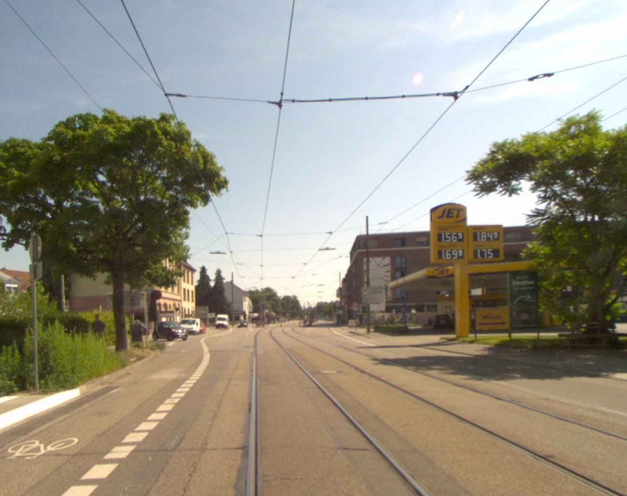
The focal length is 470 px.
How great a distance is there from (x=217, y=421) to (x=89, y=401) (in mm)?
4049

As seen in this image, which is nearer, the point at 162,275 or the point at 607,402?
the point at 607,402

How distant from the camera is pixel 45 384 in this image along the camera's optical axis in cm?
927

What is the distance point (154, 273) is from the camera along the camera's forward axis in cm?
2320

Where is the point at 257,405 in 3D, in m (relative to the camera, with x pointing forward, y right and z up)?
(8.52, -1.08, -2.99)

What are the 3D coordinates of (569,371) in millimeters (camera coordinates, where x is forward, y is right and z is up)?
(14107, 7218, -3605)

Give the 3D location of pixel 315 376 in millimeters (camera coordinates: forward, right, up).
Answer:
(12969, -14, -3623)

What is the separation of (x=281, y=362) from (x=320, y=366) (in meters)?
1.94

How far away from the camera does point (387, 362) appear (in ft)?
55.3

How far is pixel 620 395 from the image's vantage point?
395 inches

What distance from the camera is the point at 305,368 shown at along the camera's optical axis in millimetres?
14871

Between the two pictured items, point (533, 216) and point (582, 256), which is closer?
point (533, 216)

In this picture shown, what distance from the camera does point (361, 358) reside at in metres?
18.5

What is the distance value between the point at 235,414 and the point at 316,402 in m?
1.79

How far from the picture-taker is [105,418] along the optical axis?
7.60 meters

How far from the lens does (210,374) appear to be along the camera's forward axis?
13342 mm

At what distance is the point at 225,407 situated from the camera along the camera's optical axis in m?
8.54

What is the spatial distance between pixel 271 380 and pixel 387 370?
4028mm

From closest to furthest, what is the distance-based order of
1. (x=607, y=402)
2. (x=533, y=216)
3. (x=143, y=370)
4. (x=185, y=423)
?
(x=185, y=423) < (x=607, y=402) < (x=143, y=370) < (x=533, y=216)

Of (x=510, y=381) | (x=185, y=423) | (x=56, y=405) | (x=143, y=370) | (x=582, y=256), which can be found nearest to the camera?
(x=185, y=423)

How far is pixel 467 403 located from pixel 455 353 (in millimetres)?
12115

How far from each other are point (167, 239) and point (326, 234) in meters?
6.98

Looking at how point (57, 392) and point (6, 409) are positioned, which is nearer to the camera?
point (6, 409)
